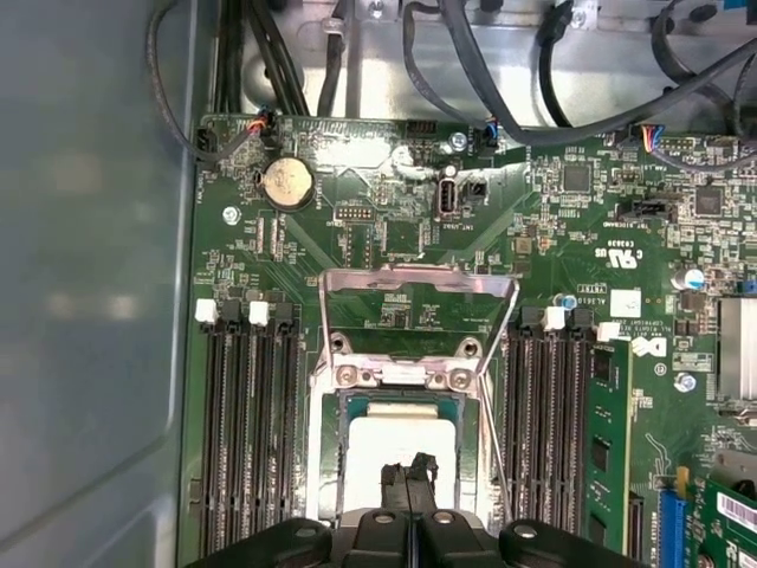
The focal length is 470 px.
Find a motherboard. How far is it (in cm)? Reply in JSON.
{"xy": [385, 265], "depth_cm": 20.1}
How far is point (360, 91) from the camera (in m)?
0.216
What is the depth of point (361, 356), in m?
0.194
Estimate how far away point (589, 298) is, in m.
0.201
